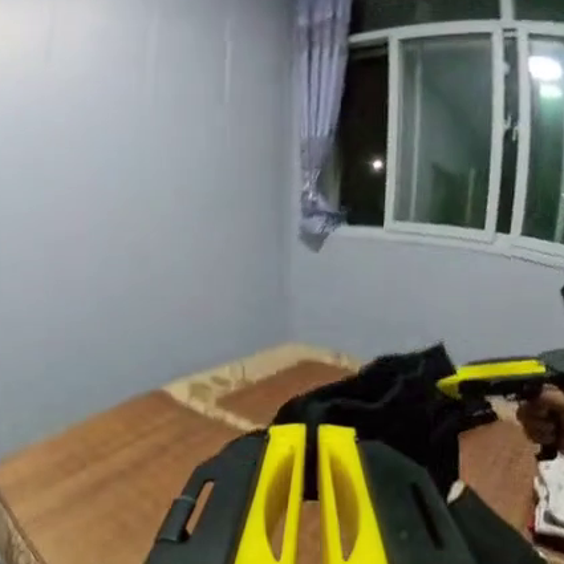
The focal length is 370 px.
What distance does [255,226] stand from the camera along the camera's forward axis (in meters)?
3.249

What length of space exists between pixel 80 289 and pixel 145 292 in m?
0.465

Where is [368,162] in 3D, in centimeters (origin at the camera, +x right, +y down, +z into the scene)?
(69.4, -104.0, 318.4)

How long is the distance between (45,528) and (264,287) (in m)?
2.695

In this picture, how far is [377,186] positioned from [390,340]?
1285 millimetres

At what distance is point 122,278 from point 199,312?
2.280 ft

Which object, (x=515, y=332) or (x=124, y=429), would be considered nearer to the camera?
(x=124, y=429)

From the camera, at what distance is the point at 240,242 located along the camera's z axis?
312.9 centimetres

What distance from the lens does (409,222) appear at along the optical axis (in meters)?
2.982

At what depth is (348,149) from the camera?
329.6cm

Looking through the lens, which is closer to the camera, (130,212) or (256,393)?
(256,393)

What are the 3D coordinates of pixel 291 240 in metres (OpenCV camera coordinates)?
(0.083, -0.386, 3.580)

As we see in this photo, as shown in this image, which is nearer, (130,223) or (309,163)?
(130,223)

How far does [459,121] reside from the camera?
2.671 m

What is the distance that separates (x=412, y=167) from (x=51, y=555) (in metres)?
3.231

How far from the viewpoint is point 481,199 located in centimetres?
259.5

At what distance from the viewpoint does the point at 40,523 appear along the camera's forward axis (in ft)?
2.804

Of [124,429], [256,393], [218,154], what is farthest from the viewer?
[218,154]

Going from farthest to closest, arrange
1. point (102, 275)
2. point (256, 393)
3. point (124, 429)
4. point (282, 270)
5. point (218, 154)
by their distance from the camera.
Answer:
1. point (282, 270)
2. point (218, 154)
3. point (102, 275)
4. point (256, 393)
5. point (124, 429)

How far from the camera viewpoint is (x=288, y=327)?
3666 mm

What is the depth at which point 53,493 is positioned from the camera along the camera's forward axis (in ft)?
3.287

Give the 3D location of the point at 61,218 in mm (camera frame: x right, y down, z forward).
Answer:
(-1223, -449, 2004)

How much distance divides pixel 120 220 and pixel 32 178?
2.007 feet
